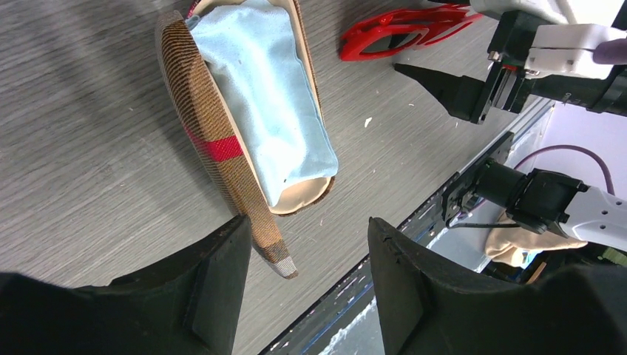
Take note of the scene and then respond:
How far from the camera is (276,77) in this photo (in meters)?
0.175

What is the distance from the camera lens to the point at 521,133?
0.614 m

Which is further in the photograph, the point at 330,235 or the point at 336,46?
the point at 330,235

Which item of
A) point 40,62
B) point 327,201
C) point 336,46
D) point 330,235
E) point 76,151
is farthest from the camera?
point 330,235

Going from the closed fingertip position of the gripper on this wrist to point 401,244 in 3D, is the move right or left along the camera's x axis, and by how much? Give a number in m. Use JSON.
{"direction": "right", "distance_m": 0.030}

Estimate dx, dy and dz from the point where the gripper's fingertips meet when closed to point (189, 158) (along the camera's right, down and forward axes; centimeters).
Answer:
(-7.3, -3.1, 4.5)

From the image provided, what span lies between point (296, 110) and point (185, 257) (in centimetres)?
12.1

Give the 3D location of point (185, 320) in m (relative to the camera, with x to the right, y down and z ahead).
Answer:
(-0.028, 0.031, 0.071)

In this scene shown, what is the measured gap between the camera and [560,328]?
0.121 feet

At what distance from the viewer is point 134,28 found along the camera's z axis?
147mm

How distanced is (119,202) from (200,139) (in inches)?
3.55

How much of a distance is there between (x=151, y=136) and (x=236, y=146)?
74mm

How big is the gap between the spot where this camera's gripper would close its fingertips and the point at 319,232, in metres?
0.174

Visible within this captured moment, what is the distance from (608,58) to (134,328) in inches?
8.84

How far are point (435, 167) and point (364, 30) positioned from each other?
10.15 inches

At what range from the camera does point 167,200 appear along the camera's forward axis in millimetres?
197

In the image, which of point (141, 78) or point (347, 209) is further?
point (347, 209)

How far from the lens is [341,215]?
0.331 meters

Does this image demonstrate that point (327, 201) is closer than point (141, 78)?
No

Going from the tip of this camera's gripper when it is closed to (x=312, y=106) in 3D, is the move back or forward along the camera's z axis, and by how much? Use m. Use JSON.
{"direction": "forward", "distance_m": 0.045}

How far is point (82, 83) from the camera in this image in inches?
5.65

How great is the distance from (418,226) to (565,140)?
0.484m

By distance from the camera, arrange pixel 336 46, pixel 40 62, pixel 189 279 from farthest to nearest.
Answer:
pixel 336 46 > pixel 40 62 > pixel 189 279

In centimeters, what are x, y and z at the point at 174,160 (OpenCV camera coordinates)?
(-8.2, -1.1, 18.9)

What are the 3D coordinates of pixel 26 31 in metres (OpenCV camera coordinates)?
(-0.113, -0.058, 0.125)

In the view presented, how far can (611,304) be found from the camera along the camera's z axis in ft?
0.104

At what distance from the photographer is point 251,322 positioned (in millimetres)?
312
